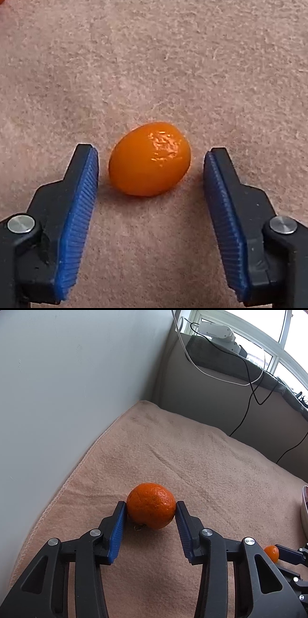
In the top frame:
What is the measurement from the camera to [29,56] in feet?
0.538

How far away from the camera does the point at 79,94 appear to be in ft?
0.491

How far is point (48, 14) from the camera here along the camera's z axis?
0.175m

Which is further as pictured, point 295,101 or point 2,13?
point 2,13

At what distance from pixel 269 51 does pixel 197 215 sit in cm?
7.4

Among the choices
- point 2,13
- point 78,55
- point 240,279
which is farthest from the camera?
point 2,13

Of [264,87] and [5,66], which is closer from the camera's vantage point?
[264,87]

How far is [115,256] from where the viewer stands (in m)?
0.118

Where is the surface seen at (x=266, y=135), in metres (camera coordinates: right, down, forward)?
(0.041, -0.006, 0.128)

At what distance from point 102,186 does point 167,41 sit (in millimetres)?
70

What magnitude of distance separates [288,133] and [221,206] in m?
0.048

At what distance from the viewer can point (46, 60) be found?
161 millimetres

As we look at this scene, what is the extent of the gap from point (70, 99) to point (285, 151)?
0.293 feet

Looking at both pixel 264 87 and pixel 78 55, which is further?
pixel 78 55

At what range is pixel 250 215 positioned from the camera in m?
0.087

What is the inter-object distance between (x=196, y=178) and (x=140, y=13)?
0.086m

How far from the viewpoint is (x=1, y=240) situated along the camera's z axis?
0.248 feet

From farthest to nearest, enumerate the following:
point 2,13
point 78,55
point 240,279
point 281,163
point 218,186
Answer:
point 2,13 → point 78,55 → point 281,163 → point 218,186 → point 240,279

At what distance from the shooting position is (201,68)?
145 mm

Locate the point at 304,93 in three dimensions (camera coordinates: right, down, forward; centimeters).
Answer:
(5.9, -2.2, 13.1)

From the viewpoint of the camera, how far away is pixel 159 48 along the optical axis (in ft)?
0.501

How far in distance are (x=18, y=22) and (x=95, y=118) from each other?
8.3cm

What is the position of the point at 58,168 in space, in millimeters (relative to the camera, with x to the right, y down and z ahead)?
(-36, 7, 136)
